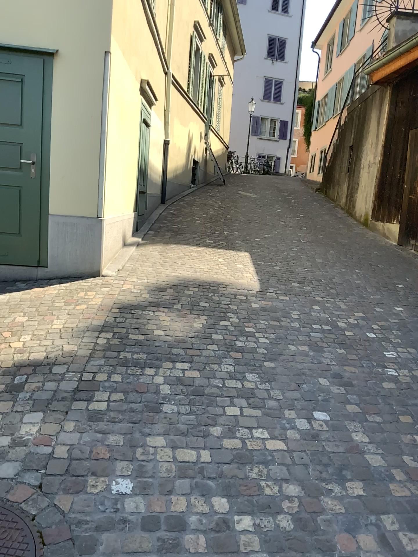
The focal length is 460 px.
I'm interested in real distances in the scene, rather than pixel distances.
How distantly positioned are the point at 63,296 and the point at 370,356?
278 centimetres

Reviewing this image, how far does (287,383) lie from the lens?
3146mm

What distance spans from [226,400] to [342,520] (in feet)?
3.30

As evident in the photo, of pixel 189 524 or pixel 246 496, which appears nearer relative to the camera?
pixel 189 524

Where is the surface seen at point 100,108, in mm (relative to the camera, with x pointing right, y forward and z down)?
(-1119, 4727, -1714)

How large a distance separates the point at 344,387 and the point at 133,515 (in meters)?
1.77

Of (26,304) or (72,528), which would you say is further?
(26,304)

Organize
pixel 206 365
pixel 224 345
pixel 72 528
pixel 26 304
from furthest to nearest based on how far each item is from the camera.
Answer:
1. pixel 26 304
2. pixel 224 345
3. pixel 206 365
4. pixel 72 528

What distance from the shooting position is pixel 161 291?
4660mm

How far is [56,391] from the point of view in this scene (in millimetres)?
2758

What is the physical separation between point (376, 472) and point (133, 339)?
194 cm

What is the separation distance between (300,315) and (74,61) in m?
3.35

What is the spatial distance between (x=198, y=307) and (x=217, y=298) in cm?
36

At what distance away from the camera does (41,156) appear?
4.66m

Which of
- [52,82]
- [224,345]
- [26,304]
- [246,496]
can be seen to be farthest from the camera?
[52,82]

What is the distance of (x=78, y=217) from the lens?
4.82 meters

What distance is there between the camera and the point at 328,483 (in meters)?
2.23

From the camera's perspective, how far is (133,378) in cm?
298

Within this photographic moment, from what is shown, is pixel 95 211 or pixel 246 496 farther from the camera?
pixel 95 211

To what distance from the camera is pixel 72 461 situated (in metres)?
2.20

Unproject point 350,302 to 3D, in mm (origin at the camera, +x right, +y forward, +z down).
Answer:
(1512, 4988, 275)

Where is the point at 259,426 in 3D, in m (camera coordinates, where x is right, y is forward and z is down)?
(0.28, 2.63, 0.85)

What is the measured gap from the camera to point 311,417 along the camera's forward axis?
2.76 meters
